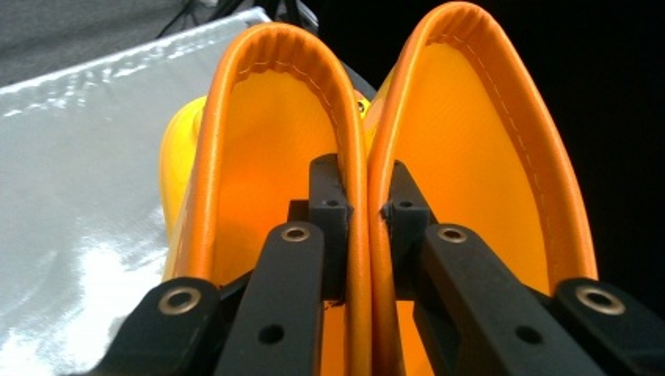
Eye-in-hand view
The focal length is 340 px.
depth reading for point <374, 285> - 3.2 inches
point <472, 61> depth (from camera) - 6.7 inches
Euclidean point <243, 28>–point <370, 337> - 16.0 inches
point <342, 113> distance to camera - 4.3 inches
point <370, 337> observed depth - 3.1 inches
depth at point <563, 309> - 2.4 inches
measured depth of point <32, 19> - 48.3 inches
